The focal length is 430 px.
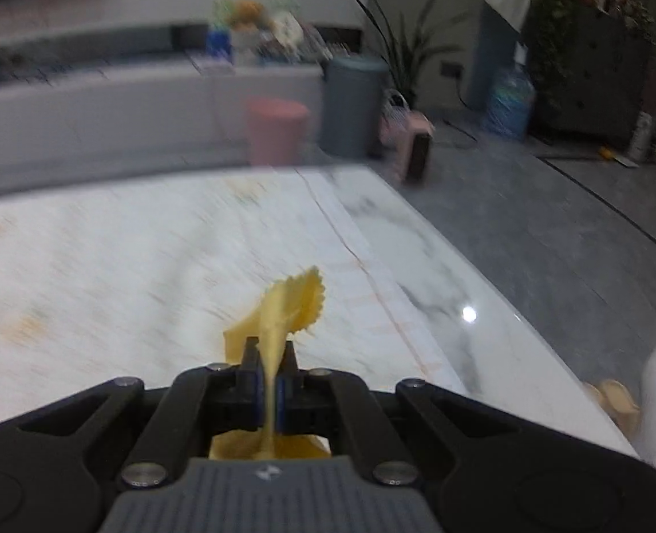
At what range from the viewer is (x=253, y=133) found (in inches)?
53.70

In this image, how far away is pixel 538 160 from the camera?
207.9 cm

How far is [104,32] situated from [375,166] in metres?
1.242

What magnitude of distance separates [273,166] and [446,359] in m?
1.193

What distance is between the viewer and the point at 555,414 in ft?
0.997

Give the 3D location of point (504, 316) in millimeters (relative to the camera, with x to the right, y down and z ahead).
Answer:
(175, 49, 397)

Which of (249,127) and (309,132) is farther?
(309,132)

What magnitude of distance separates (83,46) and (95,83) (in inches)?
11.40

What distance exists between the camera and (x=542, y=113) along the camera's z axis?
2275mm

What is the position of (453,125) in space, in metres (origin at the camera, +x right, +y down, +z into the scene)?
(0.727, -0.782, 2.269)

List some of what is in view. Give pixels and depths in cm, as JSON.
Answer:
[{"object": "pink bin", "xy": [275, 131], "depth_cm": 133.1}]

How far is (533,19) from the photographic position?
197.6cm

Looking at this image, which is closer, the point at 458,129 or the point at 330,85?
the point at 330,85

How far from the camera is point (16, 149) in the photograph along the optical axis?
1265 mm

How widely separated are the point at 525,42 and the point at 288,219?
2356 mm

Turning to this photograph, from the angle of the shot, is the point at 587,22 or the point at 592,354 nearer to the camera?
the point at 592,354

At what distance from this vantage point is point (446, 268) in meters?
0.447

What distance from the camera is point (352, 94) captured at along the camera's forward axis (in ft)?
4.975
